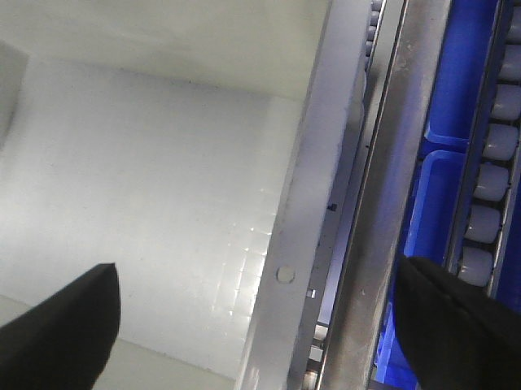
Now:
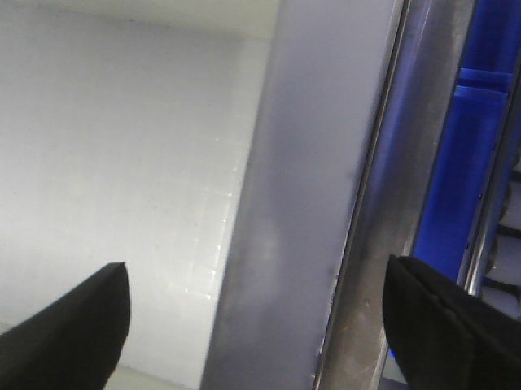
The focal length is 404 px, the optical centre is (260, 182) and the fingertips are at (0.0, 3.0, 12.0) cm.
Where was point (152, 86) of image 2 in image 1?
[203, 131]
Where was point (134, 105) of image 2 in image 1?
[188, 145]
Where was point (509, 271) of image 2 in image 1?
[474, 274]
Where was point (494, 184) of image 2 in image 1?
[459, 207]
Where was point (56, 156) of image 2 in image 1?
[122, 181]
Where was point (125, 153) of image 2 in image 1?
[177, 181]
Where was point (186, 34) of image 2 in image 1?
[230, 93]
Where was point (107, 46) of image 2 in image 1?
[170, 100]
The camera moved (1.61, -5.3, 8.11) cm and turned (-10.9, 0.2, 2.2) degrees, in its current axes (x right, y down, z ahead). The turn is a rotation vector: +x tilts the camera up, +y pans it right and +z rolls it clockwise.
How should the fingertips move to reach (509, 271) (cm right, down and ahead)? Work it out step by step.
Same point in image 1: (474, 274)
Lens distortion: small
Without the rotation = (474, 274) rotated by (10.9, -0.2, -2.2) degrees = (469, 188)
Disparity in y = 188 - 271 = -83 px
Pixels from centre = 188 - 182 = 6 px
Depth = (focal length · move down - pixels from centre · move ahead) / disparity = (404 · (-5.3) - 6 · 8.11) / (-83) = (-2141.2 - 48.66) / (-83) = -2189.86 / (-83) = 26.4 cm
Right of the camera ≈ 16.1 cm
Down from the camera ≈ 5.8 cm
Offset = (right, down, depth) - fingertips = (16.1, 5.8, 26.4) - (0.0, 3.0, 12.0) = (16.1, 2.8, 14.4) cm
Would closing now pinch that exact spot? no
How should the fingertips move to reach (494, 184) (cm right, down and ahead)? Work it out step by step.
Same point in image 1: (459, 207)
Lens distortion: small
Without the rotation = (459, 207) rotated by (10.9, -0.2, -2.2) degrees = (458, 122)
Disparity in y = 122 - 184 = -62 px
Pixels from centre = 122 - 182 = -60 px
Depth = (focal length · move down - pixels from centre · move ahead) / disparity = (404 · (-5.3) - (-60) · 8.11) / (-62) = (-2141.2 - (-486.6)) / (-62) = -1654.6 / (-62) = 26.7 cm
Right of the camera ≈ 15.3 cm
Down from the camera ≈ 0.1 cm
Offset = (right, down, depth) - fingertips = (15.3, 0.1, 26.7) - (0.0, 3.0, 12.0) = (15.3, -2.9, 14.7) cm
Would closing now pinch that exact spot? no
